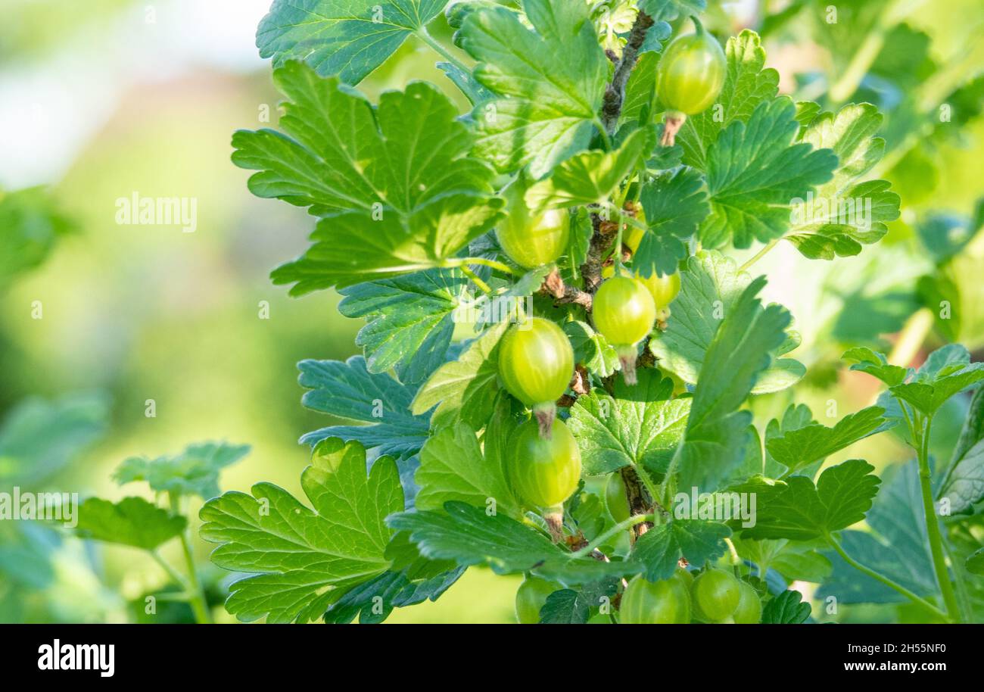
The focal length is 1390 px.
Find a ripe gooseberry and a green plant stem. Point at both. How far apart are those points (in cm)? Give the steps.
Ripe gooseberry: at (689, 78), depth ≈ 26.2 cm
Green plant stem: at (935, 525), depth ≈ 31.7 cm
Offset in the image plane ≈ 11.2 cm
Depth offset = 31.7 - 26.2 = 5.5 cm
Total distance = √(offset in the image plane² + depth offset²) = √(11.2² + 5.5²) = 12.5 cm
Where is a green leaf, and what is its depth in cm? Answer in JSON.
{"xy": [370, 179], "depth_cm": 26.0}
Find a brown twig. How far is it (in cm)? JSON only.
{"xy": [624, 73], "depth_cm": 27.9}
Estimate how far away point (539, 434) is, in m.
0.271
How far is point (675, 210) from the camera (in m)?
0.265
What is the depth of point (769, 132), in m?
0.269
